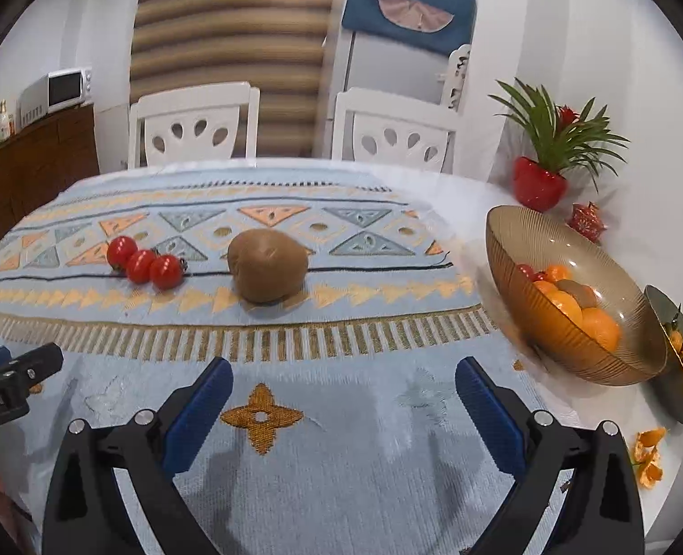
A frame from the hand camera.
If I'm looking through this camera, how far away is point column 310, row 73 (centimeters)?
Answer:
It's about 134.7cm away.
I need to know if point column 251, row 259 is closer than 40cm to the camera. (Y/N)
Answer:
Y
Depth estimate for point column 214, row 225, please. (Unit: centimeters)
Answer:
I'd estimate 27.3cm.
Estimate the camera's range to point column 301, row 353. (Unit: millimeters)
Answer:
The depth is 173mm.
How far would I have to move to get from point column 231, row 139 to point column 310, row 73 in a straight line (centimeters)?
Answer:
Close to 116.0cm.
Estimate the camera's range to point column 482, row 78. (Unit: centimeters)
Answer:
The depth is 59.1cm.
